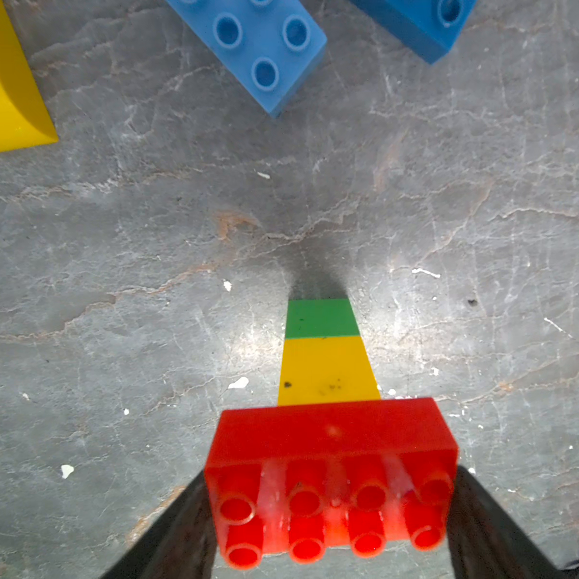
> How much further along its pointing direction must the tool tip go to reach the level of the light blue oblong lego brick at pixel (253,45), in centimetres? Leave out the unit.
7.4
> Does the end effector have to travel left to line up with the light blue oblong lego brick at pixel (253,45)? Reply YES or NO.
YES
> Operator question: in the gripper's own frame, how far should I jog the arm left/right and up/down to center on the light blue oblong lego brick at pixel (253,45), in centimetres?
left by 2.8, up by 11.0
